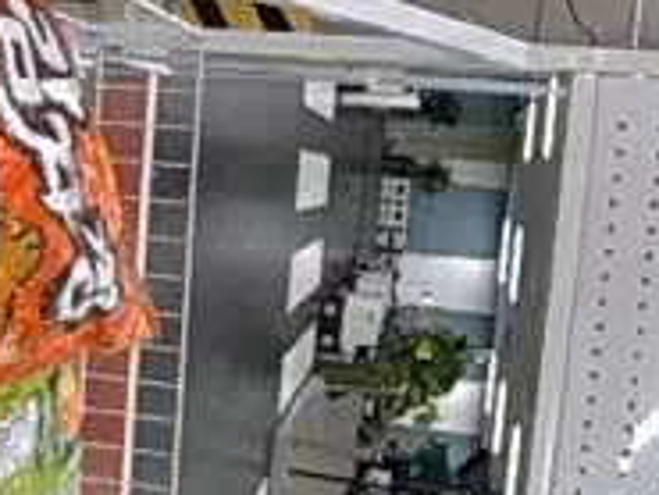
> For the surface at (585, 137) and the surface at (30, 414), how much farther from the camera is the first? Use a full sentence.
How much farther the surface at (585, 137) is than the surface at (30, 414) from the camera: 8.2 cm.
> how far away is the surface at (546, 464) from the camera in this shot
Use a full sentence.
By my estimate, the surface at (546, 464) is 55.6 cm from the camera.
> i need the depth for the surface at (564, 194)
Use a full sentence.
Relative to the camera, the surface at (564, 194) sits at a depth of 51.5 cm.
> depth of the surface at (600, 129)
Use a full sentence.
The depth of the surface at (600, 129) is 50.7 cm.
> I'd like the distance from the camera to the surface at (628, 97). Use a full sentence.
Along the camera's viewing axis, the surface at (628, 97) is 50.1 cm out.
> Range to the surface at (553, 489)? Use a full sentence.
Measured from the camera, the surface at (553, 489) is 56.0 cm away.
